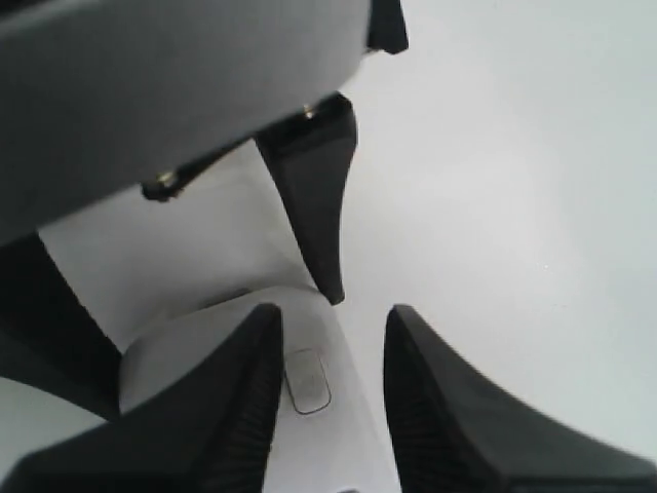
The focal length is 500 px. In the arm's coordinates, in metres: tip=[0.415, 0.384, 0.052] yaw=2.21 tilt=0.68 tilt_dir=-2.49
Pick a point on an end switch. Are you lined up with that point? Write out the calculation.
End switch: at (308, 380)
Going straight down, the gripper lands at: (330, 372)
Error right in the picture ≈ -0.007 m
Error up in the picture ≈ -0.002 m
Picture right, in the arm's axes = (cos(yaw), sin(yaw)) = (cos(2.21), sin(2.21)) = (-0.597, 0.803)
Picture up, in the arm's axes = (-sin(yaw), cos(yaw)) = (-0.803, -0.597)
Move = error right · picture right + error up · picture up = -0.007 · (-0.597, 0.803) + (-0.002) · (-0.803, -0.597) = (0.006, -0.004) m
New position = tip + move = (0.415, 0.384) + (0.006, -0.004) = (0.421, 0.380) m
Length of the move = √(0.006² + (-0.004)²) = 0.007 m
Lined up (within 0.02 m)? 0.007 < 0.02, so yes
